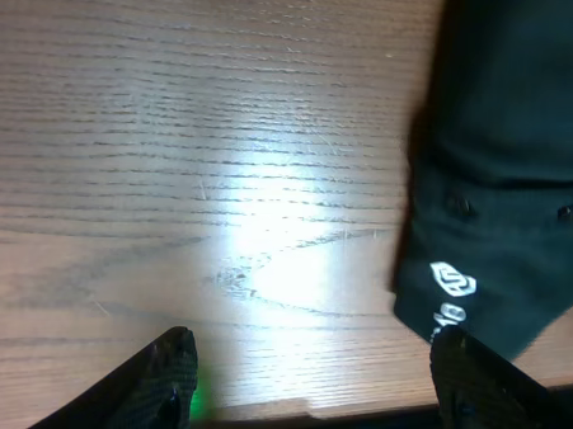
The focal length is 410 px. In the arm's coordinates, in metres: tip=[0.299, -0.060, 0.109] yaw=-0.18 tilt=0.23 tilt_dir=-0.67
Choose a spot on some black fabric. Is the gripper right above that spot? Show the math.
Black fabric: pixel (564, 164)
Going straight down, the gripper lands at: (262, 137)
Error right in the image: about 0.132 m
Error up in the image: about -0.005 m
Image right, in the arm's axes = (cos(yaw), sin(yaw)) = (cos(-0.18), sin(-0.18)) = (0.984, -0.179)
Image up, in the arm's axes = (-sin(yaw), cos(yaw)) = (0.179, 0.984)
Move = error right * image right + error up * image up = 0.132 * (0.984, -0.179) + (-0.005) * (0.179, 0.984) = (0.129, -0.029) m
Goal = tip + move = (0.299, -0.060) + (0.129, -0.029) = (0.428, -0.089) m
Distance to move = sqrt(0.129^2 + (-0.029)^2) = 0.132 m
Lined up (within 0.02 m)? 0.132 >= 0.02, so no
